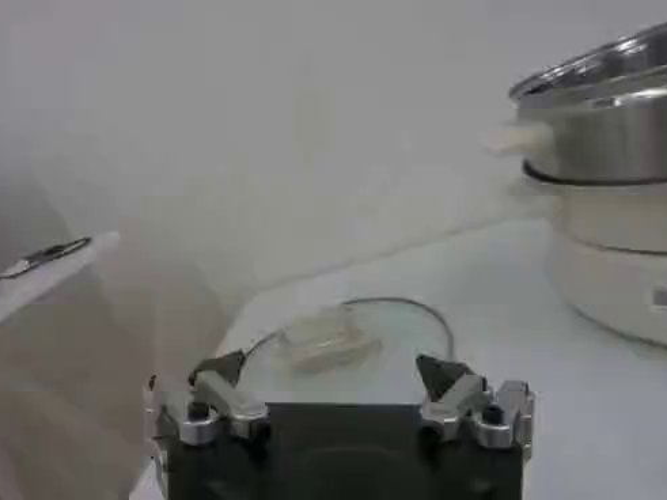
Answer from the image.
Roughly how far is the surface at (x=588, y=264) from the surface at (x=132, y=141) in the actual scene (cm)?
70.1 cm
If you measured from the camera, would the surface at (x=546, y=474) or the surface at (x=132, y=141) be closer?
the surface at (x=546, y=474)
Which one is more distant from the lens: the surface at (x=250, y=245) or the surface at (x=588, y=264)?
the surface at (x=250, y=245)
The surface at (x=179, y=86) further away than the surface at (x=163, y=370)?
no
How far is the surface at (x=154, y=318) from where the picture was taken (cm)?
90.3 cm
